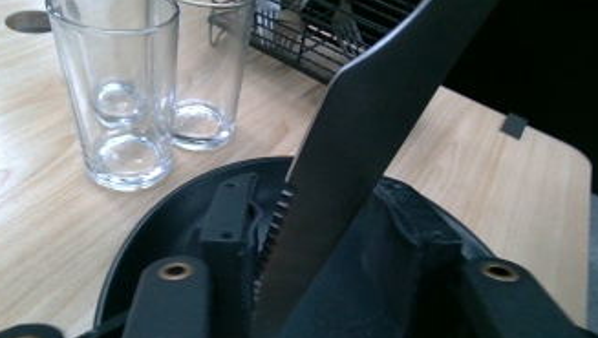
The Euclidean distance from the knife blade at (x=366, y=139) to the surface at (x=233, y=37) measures 0.18 meters.
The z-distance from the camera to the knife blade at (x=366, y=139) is 0.08 meters.
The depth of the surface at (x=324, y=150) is 0.08 meters.
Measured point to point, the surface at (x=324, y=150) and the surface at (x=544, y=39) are 0.89 meters apart.
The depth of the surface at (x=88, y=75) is 0.19 meters.
